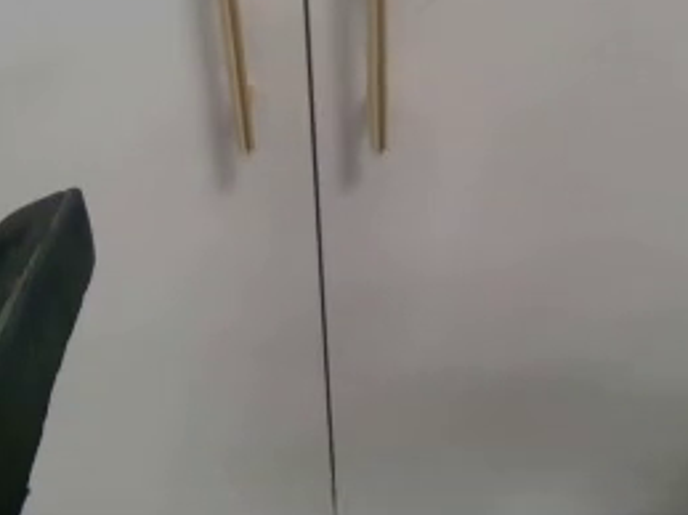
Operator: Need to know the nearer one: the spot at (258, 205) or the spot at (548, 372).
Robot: the spot at (258, 205)
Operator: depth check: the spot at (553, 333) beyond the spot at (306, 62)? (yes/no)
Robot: yes
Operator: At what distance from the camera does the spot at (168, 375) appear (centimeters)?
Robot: 70.0 cm
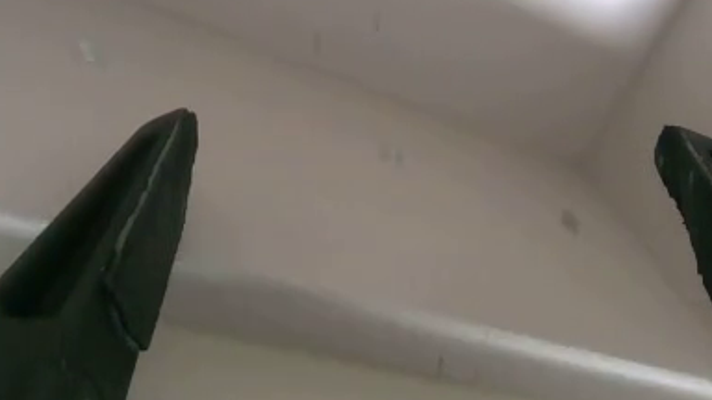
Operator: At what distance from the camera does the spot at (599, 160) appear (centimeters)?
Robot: 25.5 cm
